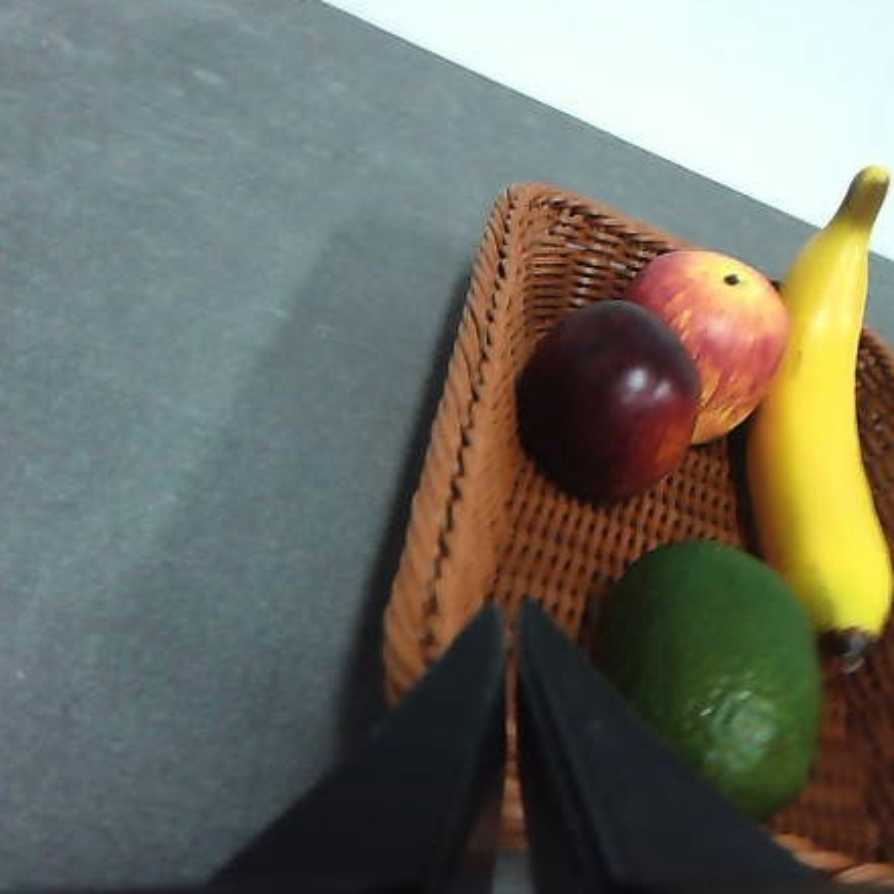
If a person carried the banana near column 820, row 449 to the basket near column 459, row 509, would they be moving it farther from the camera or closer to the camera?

Closer

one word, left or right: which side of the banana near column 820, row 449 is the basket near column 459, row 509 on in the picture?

Left

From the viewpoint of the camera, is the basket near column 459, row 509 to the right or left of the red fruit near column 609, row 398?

Left

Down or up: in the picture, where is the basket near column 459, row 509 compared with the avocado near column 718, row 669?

Up

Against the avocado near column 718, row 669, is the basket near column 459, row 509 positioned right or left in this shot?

Left

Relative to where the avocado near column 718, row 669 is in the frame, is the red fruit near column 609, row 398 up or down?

Up

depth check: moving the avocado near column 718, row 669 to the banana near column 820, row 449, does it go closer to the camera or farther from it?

Farther

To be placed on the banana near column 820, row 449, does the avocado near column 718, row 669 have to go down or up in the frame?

Up

